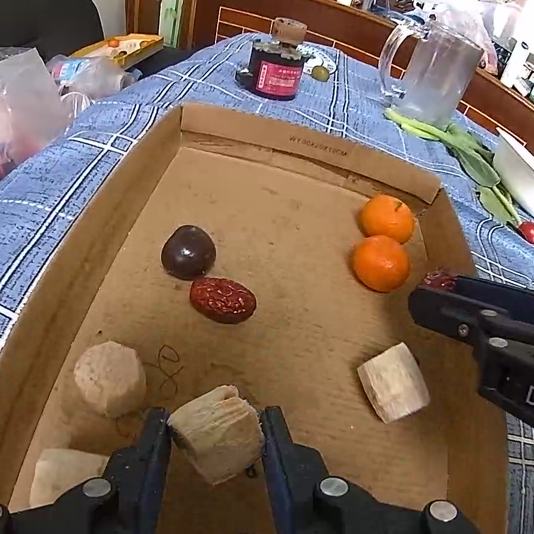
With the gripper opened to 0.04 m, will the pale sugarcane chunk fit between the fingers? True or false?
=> True
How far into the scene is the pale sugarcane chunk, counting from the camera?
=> 0.10 m
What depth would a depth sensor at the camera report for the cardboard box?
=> 0.17 m
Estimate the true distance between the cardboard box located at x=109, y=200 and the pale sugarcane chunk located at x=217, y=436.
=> 0.13 m
